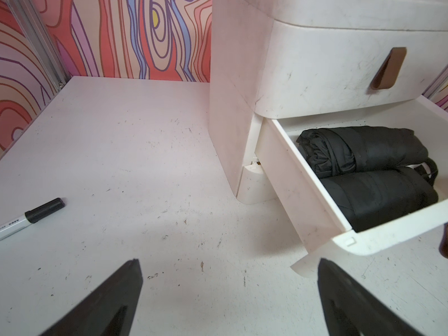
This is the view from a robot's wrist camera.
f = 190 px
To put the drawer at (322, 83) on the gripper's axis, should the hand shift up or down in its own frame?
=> up
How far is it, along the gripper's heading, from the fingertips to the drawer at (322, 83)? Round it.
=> 13 centimeters
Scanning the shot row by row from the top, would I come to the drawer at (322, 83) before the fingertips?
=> yes
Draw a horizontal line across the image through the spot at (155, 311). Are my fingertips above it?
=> yes
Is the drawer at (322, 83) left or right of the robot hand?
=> right
